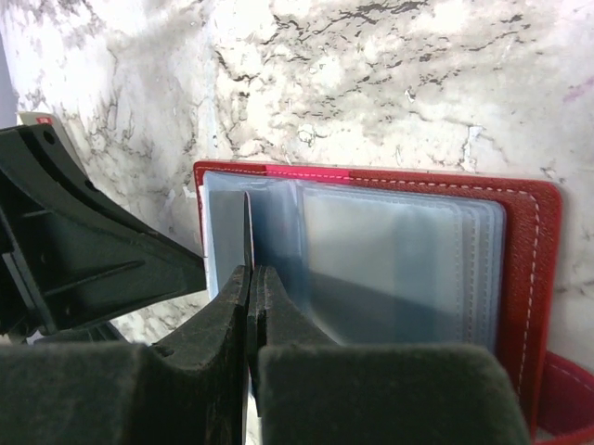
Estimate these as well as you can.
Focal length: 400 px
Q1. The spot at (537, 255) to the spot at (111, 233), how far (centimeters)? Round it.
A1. 17 cm

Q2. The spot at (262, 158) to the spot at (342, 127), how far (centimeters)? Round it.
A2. 4 cm

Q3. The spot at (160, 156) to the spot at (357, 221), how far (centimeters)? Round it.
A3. 15 cm

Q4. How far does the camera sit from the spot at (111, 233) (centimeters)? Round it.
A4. 19 cm

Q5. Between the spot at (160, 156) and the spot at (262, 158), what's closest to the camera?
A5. the spot at (262, 158)

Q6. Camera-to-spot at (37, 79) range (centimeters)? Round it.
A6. 41 cm

